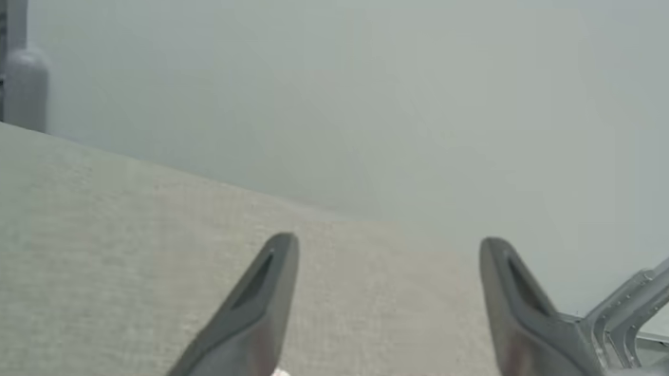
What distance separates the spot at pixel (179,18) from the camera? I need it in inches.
20.0 in
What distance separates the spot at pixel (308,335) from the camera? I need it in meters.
0.241 m
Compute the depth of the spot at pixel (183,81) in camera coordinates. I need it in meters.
0.547 m
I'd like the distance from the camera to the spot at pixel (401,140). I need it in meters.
0.593 m
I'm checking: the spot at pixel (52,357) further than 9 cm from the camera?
yes
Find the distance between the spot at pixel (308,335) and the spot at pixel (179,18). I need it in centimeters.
39.2 cm
